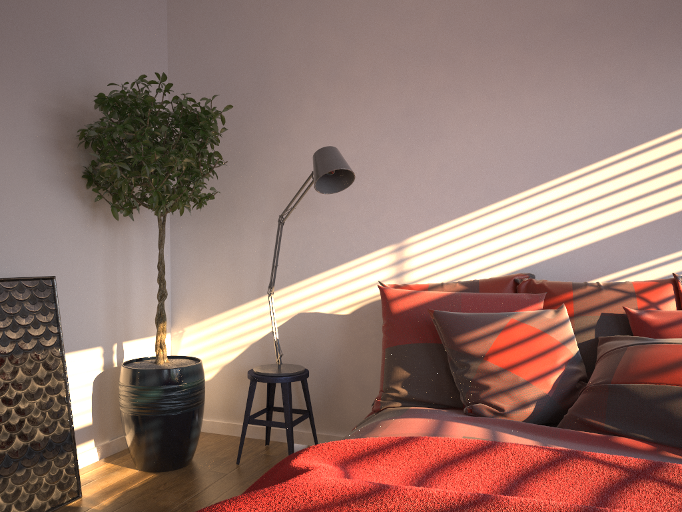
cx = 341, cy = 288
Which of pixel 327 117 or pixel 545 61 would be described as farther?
pixel 327 117

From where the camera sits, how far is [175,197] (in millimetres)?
2907

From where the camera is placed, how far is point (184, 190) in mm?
2950

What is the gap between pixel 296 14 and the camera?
11.0 ft

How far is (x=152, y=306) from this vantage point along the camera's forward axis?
3.60 metres

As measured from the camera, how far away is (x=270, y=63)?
343 cm

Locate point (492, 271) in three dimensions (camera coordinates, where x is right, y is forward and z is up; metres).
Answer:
(0.78, 3.05, 0.09)

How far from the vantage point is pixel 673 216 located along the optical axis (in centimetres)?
274

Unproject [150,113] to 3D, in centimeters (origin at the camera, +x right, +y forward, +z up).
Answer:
(-94, 291, 86)

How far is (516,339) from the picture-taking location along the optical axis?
2.30 meters

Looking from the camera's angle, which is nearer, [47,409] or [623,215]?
[47,409]

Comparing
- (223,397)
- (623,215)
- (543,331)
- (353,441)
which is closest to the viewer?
(353,441)

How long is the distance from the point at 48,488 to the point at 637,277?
285cm

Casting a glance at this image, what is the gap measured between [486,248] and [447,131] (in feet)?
2.13

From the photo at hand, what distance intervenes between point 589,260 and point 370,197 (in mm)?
1176

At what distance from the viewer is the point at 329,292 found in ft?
11.1

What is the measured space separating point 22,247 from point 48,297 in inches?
11.1

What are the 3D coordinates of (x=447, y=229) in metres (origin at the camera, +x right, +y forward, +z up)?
(0.57, 3.12, 0.31)

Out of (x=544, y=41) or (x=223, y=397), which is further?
(x=223, y=397)

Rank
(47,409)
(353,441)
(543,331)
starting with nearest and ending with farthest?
(353,441) → (543,331) → (47,409)

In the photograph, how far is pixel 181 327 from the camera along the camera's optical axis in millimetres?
3750

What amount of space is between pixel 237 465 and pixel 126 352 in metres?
0.93

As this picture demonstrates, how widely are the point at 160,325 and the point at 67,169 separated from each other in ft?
2.98
